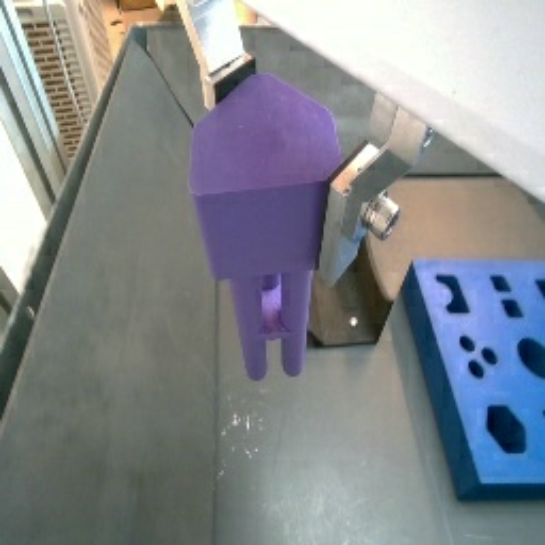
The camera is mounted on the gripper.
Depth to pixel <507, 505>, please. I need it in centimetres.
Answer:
Approximately 36.4 cm.
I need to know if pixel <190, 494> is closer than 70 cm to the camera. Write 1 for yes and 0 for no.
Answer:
1
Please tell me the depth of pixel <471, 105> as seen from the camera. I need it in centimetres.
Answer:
Approximately 6.1 cm.
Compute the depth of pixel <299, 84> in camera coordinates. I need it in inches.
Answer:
It's about 25.1 in away.
